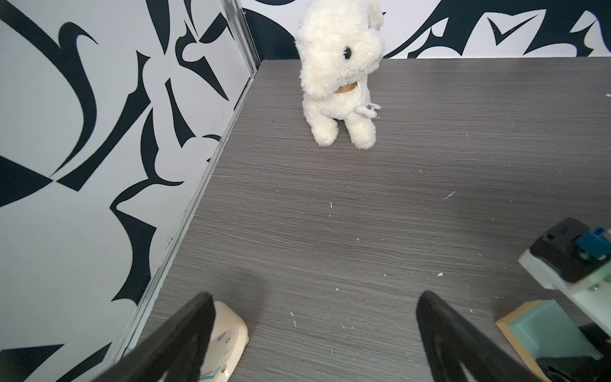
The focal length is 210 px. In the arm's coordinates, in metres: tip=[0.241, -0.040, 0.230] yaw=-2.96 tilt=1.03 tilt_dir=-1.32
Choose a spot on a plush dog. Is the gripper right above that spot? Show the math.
Plush dog: pixel (337, 66)
Spot straight below the gripper: (331, 319)
Gap right in the image ≈ 0.027 m
Gap up in the image ≈ 0.249 m
Image right, in the arm's axes = (cos(yaw), sin(yaw)) = (cos(-2.96), sin(-2.96)) = (-0.984, -0.181)
Image up, in the arm's axes = (-sin(yaw), cos(yaw)) = (0.181, -0.984)
Move = gap right × image right + gap up × image up = 0.027 × (-0.984, -0.181) + 0.249 × (0.181, -0.984) = (0.019, -0.250) m
Target = tip + move = (0.241, -0.040) + (0.019, -0.250) = (0.260, -0.290) m
Distance to move = √(0.019² + (-0.250)²) = 0.251 m
Lined up (within 0.02 m)? 0.251 ≥ 0.02, so no
